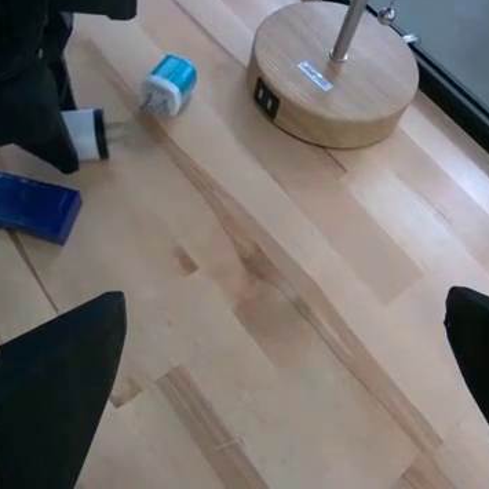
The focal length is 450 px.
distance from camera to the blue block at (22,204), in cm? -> 27.9 cm
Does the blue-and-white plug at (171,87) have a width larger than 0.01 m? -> Yep
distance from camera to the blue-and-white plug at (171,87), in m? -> 0.327 m
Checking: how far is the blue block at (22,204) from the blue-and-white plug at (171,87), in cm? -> 13.1 cm
